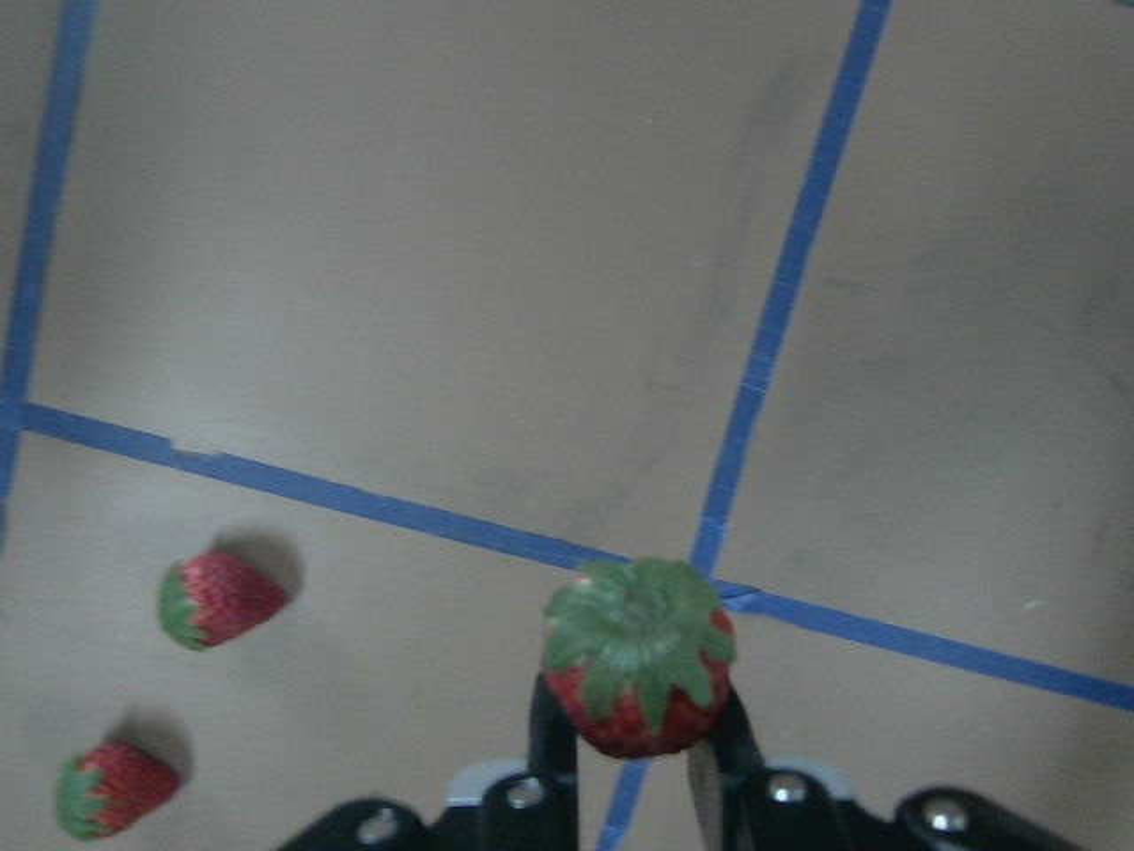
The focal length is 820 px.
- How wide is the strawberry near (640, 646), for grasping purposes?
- 3.0cm.
